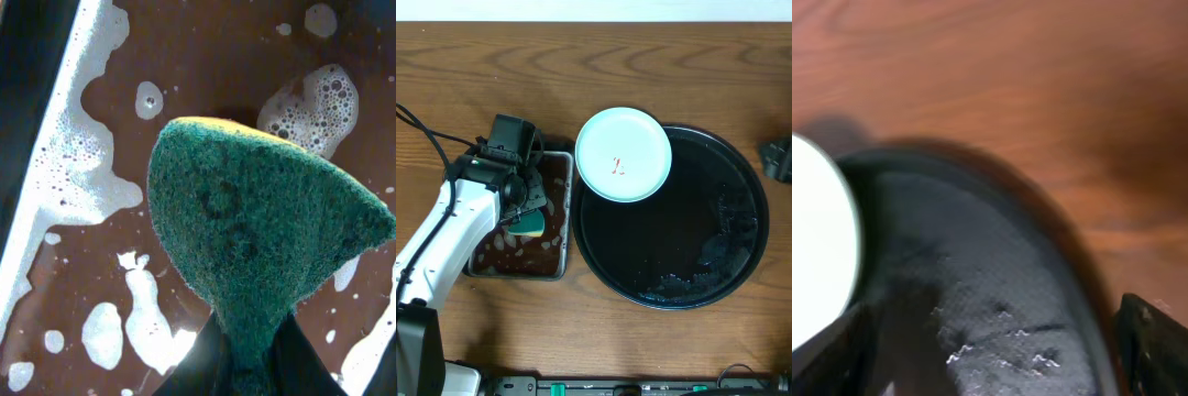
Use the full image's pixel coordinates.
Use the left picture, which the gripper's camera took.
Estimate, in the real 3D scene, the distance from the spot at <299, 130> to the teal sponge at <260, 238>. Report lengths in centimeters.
around 8.1 cm
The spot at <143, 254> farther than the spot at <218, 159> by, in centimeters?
around 7.9 cm
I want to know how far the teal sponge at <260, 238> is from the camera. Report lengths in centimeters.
around 7.8 cm
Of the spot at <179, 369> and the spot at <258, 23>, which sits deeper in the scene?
the spot at <258, 23>
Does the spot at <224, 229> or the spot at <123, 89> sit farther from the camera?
the spot at <123, 89>
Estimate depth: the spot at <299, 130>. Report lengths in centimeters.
around 14.4 cm
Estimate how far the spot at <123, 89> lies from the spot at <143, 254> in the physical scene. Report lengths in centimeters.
around 6.8 cm
